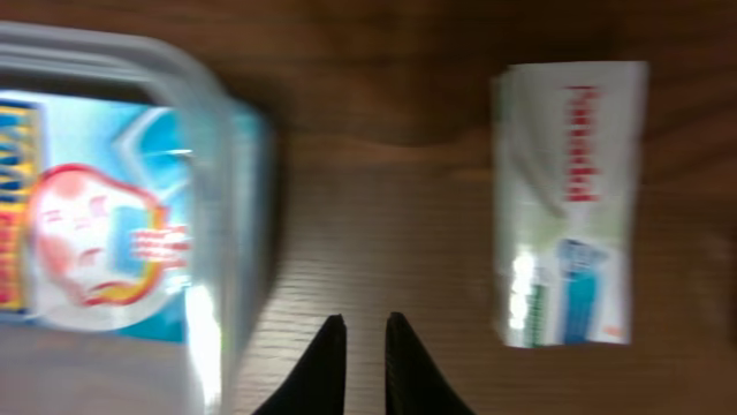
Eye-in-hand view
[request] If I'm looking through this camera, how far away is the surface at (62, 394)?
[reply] Approximately 20.3 centimeters
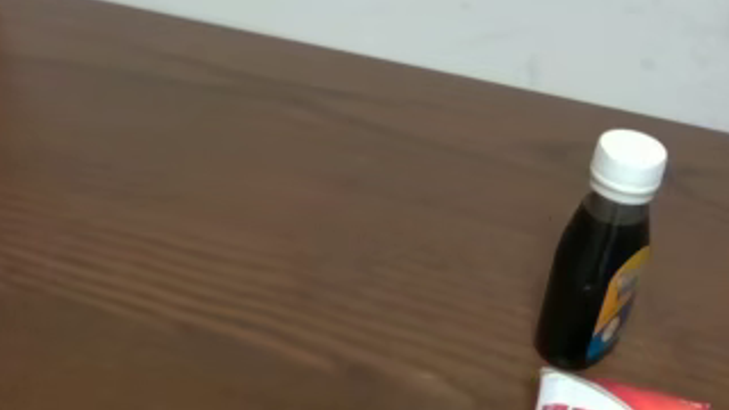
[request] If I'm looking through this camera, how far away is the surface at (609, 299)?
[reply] Approximately 31.4 centimeters
